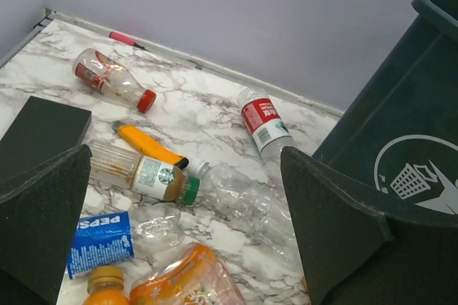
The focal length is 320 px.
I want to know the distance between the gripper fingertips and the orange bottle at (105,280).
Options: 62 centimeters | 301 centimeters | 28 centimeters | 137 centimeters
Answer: 28 centimeters
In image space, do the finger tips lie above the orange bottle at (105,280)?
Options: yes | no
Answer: yes
